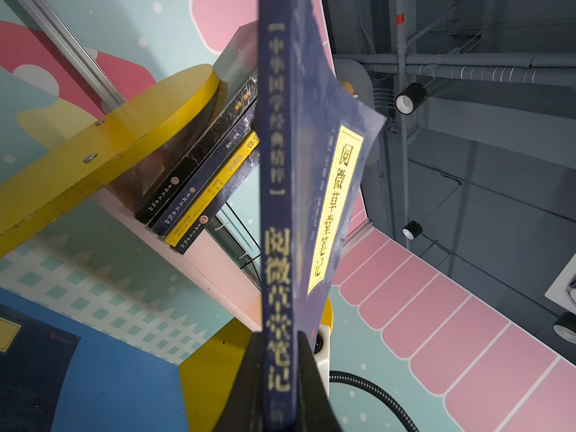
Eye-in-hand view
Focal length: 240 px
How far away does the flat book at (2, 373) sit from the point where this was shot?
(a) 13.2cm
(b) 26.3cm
(b)
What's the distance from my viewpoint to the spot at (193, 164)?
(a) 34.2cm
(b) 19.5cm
(b)
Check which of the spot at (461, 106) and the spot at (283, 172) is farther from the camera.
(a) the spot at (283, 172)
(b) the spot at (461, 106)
(b)
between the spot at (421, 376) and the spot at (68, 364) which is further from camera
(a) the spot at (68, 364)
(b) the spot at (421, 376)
(b)
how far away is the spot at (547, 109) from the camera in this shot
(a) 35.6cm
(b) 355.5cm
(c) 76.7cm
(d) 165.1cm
(d)
